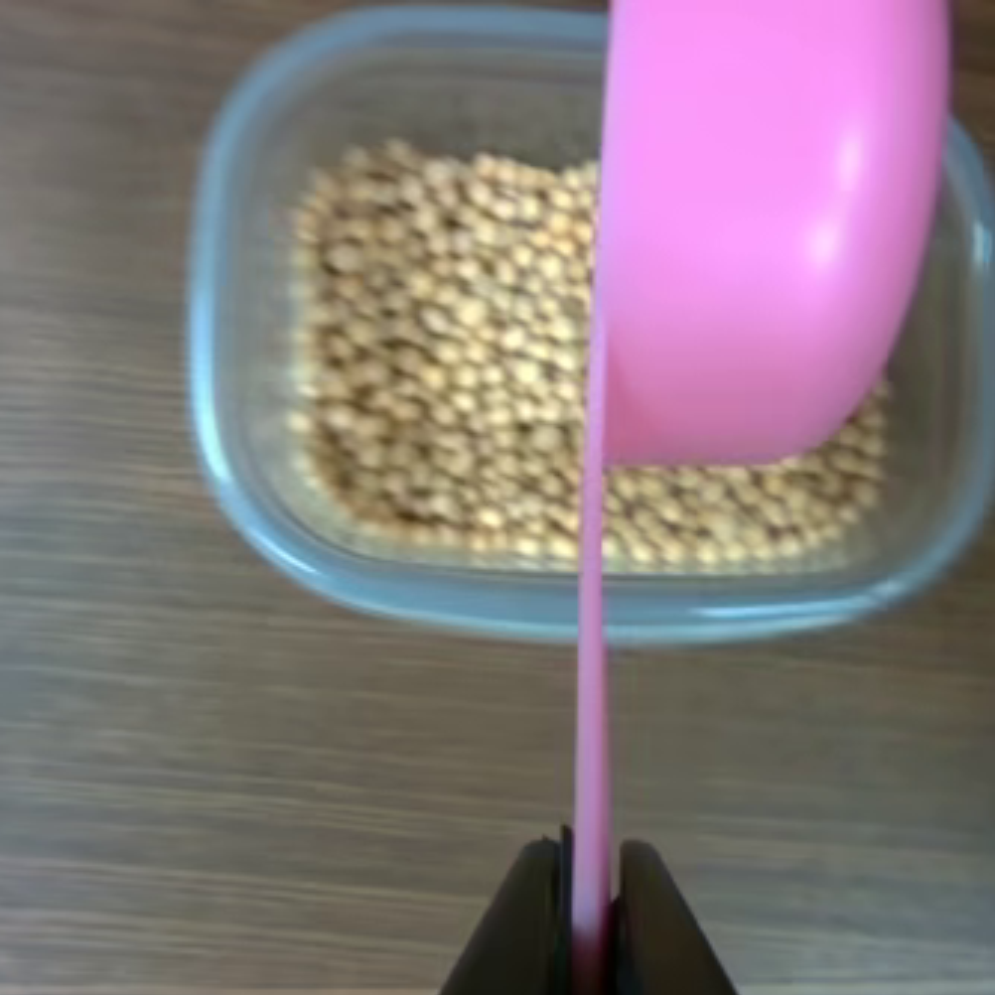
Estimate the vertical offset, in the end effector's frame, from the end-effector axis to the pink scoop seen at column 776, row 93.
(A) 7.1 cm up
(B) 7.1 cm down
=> (A)
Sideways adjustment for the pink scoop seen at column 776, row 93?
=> 1.9 cm to the right
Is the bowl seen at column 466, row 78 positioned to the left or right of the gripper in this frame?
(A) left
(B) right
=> (A)
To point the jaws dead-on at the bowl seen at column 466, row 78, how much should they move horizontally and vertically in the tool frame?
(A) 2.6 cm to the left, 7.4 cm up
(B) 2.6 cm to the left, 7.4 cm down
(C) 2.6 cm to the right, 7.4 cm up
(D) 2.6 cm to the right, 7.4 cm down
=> (A)
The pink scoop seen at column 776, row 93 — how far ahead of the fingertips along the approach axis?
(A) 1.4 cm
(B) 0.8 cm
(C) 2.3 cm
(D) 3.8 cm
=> (D)
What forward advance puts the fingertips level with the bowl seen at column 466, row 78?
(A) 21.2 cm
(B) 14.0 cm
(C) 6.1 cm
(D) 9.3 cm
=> (B)
